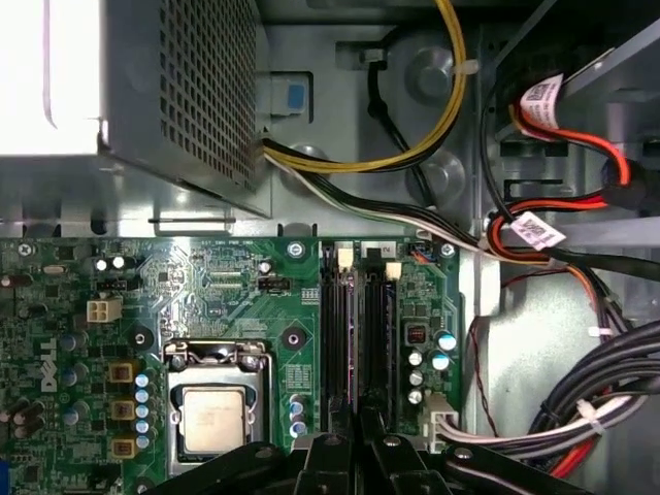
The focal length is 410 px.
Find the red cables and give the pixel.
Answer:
[622,164]

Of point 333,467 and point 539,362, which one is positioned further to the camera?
point 539,362

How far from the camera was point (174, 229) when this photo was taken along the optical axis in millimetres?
202

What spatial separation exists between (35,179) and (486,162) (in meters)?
0.13

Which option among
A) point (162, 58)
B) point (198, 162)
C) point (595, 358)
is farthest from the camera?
point (595, 358)

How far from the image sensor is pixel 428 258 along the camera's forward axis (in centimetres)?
19.5

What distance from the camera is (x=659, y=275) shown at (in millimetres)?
129

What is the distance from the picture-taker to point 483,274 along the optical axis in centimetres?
20.2

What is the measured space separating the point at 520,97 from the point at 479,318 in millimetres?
107

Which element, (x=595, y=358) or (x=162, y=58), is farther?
(x=595, y=358)

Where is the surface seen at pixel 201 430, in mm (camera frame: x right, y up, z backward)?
(-60, -85, -194)

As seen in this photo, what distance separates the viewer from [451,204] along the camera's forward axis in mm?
206

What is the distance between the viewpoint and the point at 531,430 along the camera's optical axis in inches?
6.22

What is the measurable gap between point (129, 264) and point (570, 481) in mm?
255

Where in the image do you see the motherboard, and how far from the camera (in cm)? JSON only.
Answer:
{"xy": [222, 278], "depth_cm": 19.8}

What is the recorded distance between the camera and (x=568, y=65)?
0.431 ft

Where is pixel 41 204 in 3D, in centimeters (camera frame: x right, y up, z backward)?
(-9.4, 1.6, -13.2)

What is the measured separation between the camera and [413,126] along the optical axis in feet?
0.68

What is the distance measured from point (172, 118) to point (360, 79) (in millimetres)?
146
